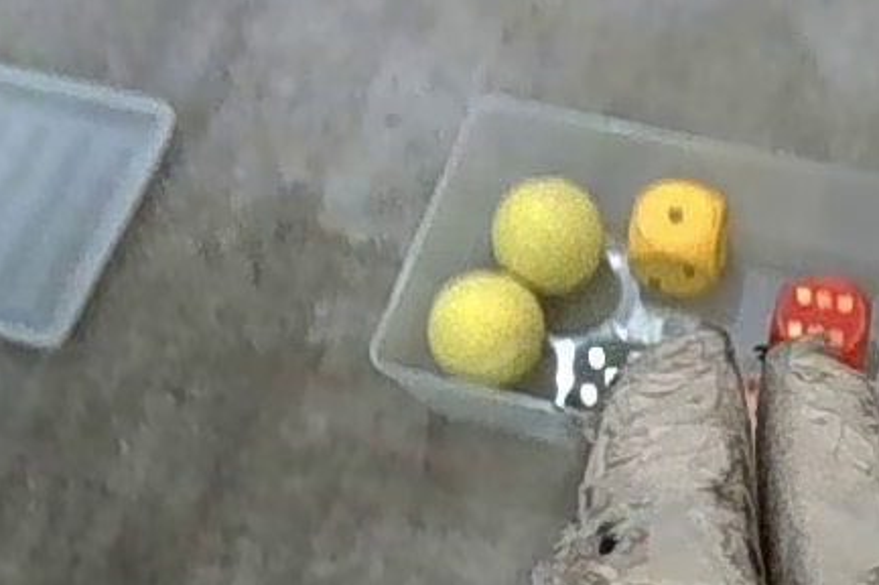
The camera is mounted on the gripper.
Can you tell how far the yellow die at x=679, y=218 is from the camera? Estimated at 72.8 cm.
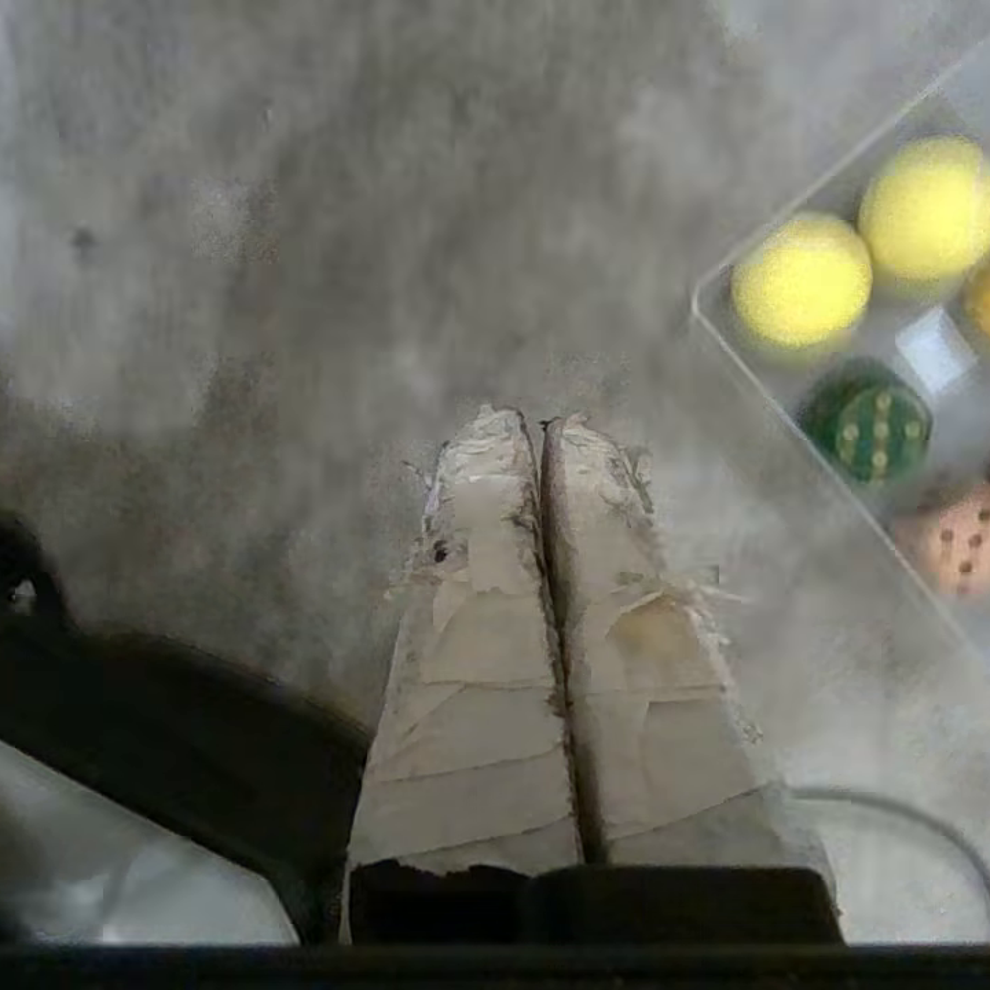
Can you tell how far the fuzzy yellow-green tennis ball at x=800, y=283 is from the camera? Estimated at 41.9 cm.
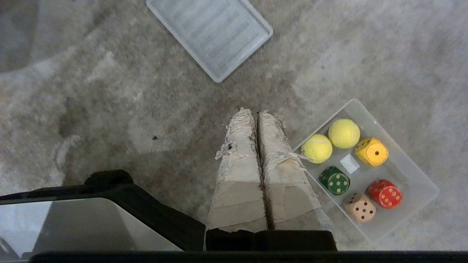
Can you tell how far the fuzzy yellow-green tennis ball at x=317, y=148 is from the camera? Estimated at 49.8 cm.
